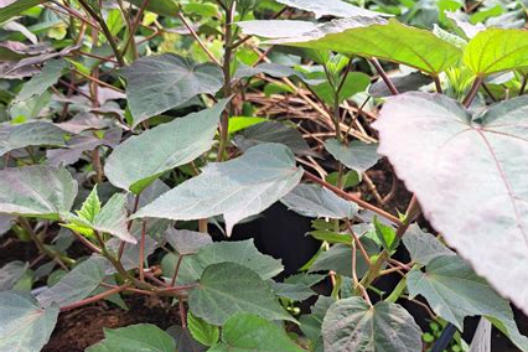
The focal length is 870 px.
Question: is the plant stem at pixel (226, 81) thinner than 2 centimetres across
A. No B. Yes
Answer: B.

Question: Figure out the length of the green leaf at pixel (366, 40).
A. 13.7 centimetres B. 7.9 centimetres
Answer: A.

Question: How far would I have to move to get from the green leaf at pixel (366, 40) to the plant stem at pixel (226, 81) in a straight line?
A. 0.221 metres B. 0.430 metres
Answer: A.

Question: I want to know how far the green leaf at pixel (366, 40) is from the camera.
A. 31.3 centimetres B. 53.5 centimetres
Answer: B.

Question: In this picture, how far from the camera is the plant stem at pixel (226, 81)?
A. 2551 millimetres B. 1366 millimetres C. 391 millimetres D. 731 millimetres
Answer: D.

